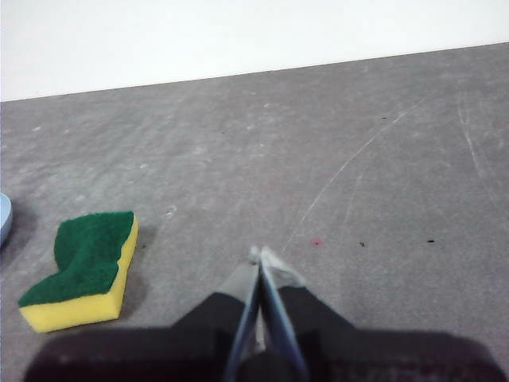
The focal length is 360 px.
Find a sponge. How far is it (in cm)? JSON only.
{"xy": [94, 243], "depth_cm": 29.4}
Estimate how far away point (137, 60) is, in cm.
77.5
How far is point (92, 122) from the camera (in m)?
0.642
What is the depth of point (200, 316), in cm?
8.4
